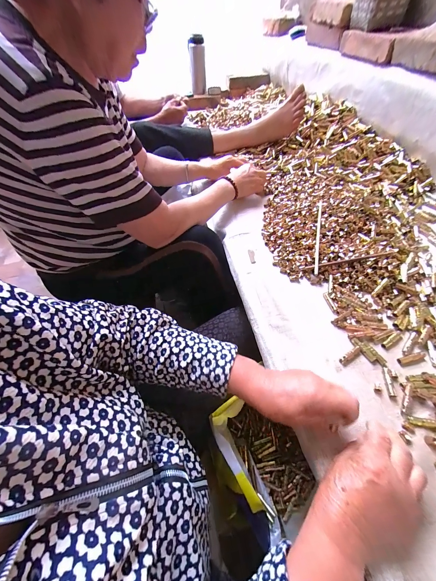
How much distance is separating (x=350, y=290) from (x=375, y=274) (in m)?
0.06

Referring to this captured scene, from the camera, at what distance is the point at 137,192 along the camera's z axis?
0.45 metres

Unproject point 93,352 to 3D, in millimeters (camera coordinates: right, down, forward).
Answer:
(-147, 74, 274)

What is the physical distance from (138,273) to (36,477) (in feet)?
1.40

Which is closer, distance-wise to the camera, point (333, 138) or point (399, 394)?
point (399, 394)

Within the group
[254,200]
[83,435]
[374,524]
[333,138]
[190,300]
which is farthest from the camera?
[333,138]

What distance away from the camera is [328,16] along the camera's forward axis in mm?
971

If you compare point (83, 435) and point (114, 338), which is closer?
point (83, 435)

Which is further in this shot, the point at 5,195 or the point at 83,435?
the point at 5,195

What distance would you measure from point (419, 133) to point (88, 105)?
2.731 ft

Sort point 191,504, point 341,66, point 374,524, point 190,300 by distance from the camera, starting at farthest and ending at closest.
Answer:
point 341,66 > point 190,300 > point 191,504 > point 374,524

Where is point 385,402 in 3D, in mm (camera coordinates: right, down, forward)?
(231, 155, 320)

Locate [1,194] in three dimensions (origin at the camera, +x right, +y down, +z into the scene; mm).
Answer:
(-386, -170, 414)

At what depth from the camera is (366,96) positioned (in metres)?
0.82

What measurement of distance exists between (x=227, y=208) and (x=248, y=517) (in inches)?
27.78

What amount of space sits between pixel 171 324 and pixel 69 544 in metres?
0.23

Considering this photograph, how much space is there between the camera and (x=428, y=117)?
62.0cm

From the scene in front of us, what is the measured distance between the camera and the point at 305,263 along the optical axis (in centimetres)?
47.9

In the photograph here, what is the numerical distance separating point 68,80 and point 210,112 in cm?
121.4

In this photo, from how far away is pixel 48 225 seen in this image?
1.546ft

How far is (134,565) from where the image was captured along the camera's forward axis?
0.19m

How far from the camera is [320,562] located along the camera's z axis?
0.728 ft

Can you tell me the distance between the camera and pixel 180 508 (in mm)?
258
